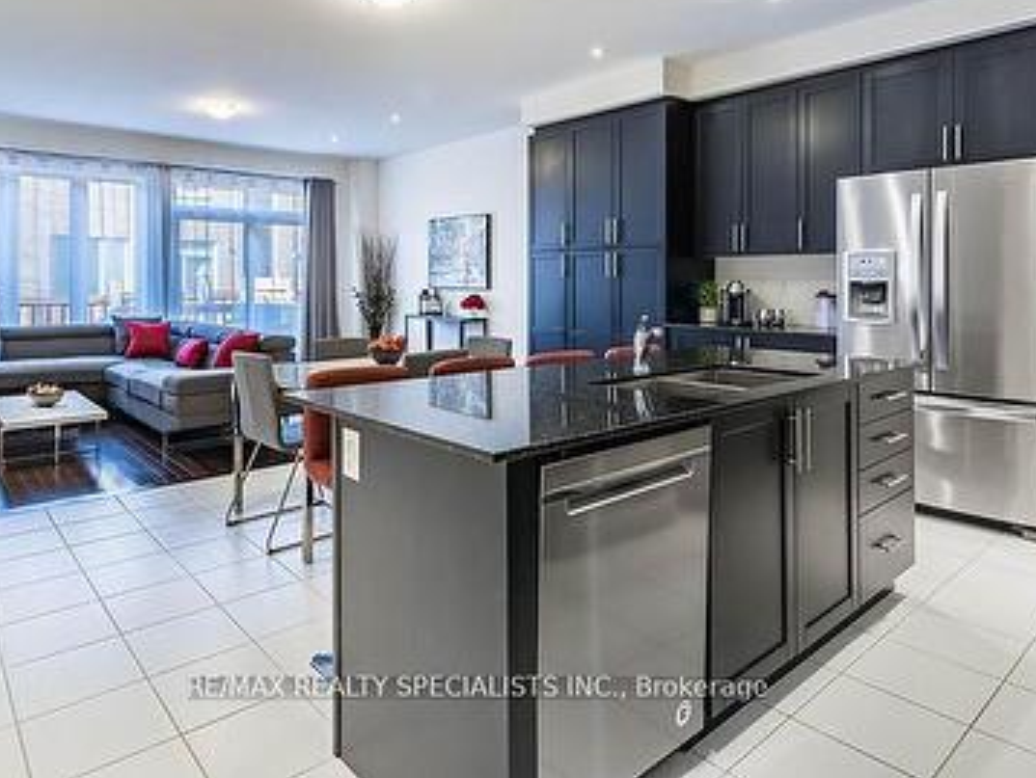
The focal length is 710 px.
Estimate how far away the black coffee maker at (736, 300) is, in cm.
519.5
